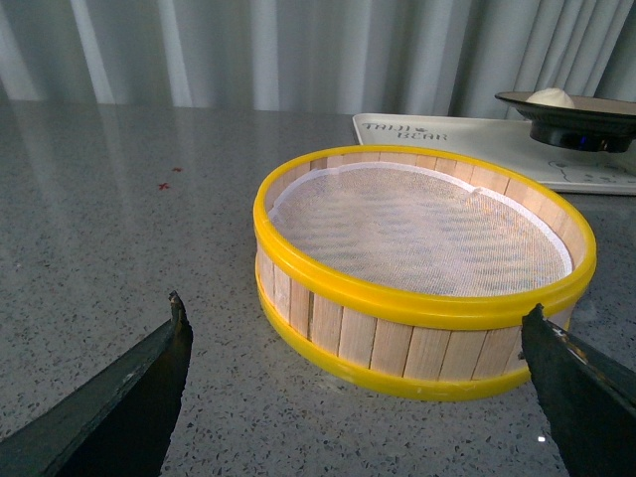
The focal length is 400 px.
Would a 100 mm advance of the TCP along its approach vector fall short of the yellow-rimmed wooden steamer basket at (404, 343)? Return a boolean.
false
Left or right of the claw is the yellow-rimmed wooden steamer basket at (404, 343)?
right
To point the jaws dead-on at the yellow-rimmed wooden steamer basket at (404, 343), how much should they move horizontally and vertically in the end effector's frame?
right by 33 mm, down by 67 mm
